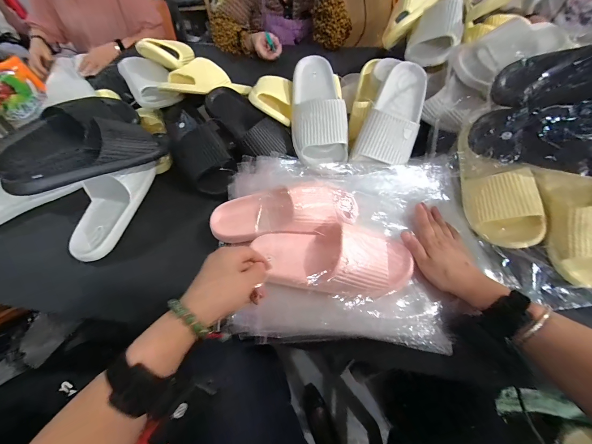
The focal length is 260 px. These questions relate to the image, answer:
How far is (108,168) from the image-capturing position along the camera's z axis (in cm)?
47.6

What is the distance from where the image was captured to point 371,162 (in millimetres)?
501

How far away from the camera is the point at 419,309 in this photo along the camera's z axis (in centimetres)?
38.1

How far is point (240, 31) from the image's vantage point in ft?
2.811

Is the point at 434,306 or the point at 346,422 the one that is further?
the point at 346,422

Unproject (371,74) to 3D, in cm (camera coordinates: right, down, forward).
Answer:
(17.0, -33.4, 58.6)

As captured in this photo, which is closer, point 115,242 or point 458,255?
point 458,255

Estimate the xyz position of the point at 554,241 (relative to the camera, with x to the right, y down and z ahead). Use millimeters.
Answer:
(408, 30, 410)

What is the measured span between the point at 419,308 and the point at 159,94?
2.293 ft

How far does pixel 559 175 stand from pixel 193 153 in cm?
62.0

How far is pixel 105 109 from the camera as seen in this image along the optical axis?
553 mm

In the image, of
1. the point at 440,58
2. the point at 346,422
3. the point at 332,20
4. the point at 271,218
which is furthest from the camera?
the point at 346,422

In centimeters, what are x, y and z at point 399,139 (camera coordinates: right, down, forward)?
(19.2, -15.3, 48.1)

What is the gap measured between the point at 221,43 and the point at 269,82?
0.500 m

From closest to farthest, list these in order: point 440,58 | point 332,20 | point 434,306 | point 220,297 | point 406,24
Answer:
point 220,297, point 434,306, point 440,58, point 406,24, point 332,20

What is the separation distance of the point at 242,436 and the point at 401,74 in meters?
0.671

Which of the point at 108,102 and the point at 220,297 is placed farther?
the point at 108,102

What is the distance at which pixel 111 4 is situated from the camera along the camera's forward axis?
1.033 m

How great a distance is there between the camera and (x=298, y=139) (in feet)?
1.713

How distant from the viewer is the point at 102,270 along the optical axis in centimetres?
52.0

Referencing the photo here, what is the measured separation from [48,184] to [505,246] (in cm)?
75.3

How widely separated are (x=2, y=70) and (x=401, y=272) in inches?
42.64

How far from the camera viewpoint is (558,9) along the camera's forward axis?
83.9cm
